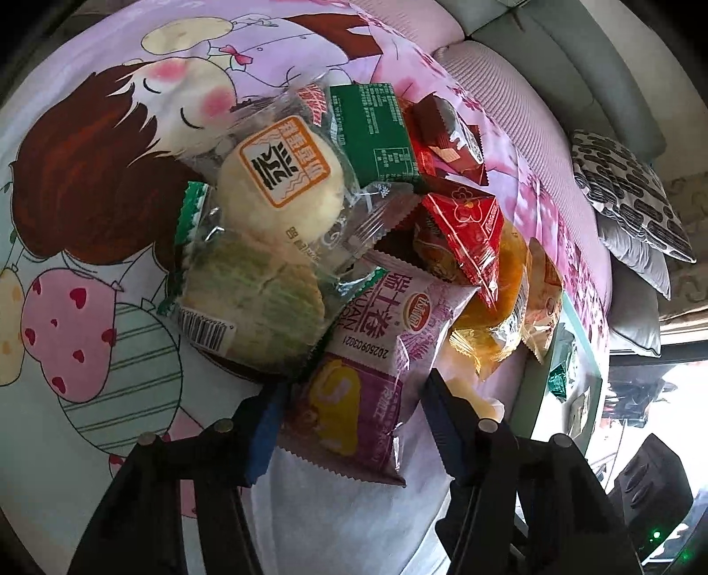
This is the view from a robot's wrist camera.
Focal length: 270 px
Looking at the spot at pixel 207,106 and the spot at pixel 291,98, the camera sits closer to the spot at pixel 291,98.
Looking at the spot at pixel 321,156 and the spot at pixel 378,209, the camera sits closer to the spot at pixel 321,156.
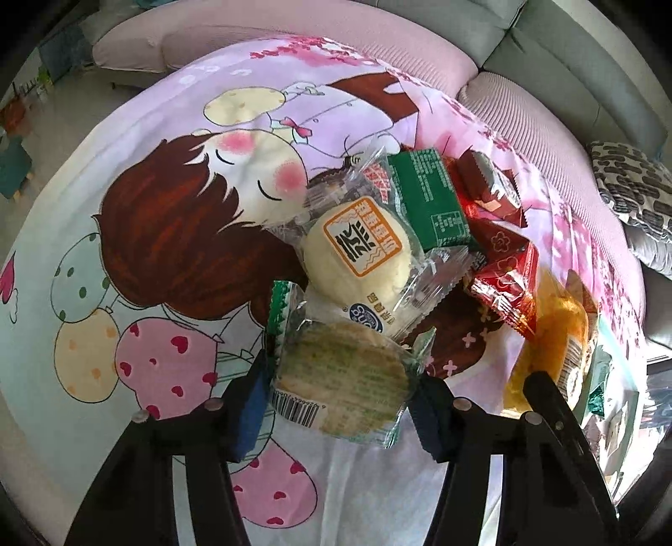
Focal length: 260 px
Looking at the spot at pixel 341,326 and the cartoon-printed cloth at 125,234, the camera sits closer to the spot at pixel 341,326.
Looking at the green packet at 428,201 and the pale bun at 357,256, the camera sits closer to the pale bun.
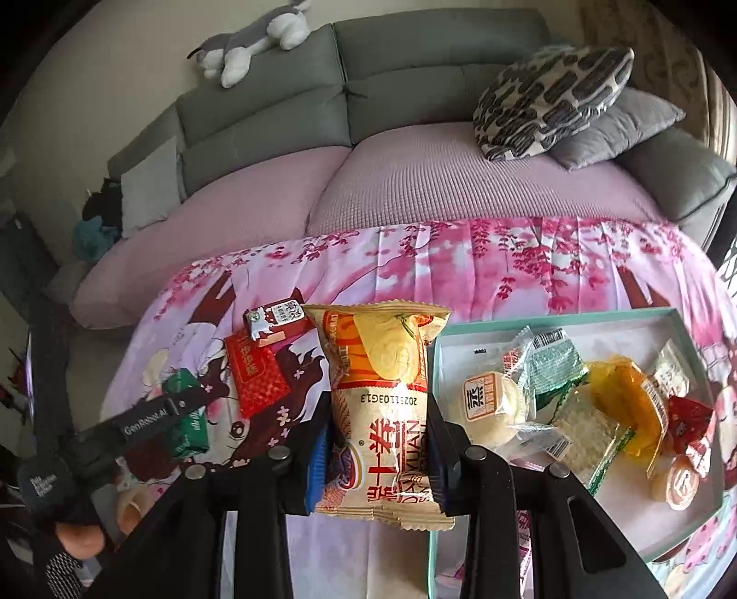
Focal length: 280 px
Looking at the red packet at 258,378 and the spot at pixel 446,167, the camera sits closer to the red packet at 258,378.
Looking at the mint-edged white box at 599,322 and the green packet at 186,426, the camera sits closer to the green packet.
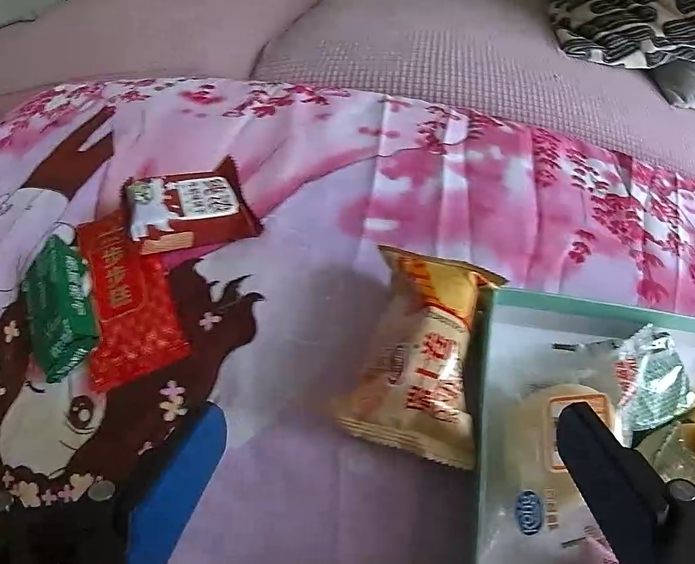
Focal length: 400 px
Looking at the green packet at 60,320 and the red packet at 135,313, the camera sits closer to the green packet.
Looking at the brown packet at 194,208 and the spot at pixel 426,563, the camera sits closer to the spot at pixel 426,563.
